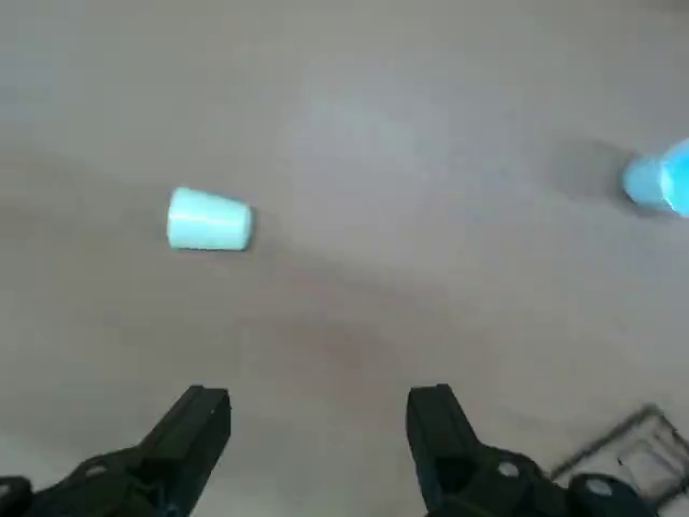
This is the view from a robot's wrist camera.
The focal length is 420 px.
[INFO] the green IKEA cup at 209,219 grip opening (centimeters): 6.8
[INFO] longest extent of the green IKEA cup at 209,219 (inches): 3.8
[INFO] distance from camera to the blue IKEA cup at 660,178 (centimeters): 44.8
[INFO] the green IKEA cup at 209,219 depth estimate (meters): 0.482
